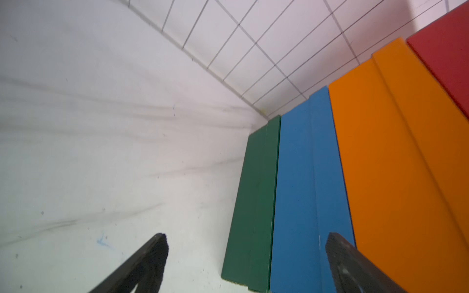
Going 11 centimetres along the direction the fingers point: short of the green box at (x=251, y=203) still? Answer yes or no.
yes
How should I move, left or right, to get my gripper in line with the green box at (x=251, y=203)?
right
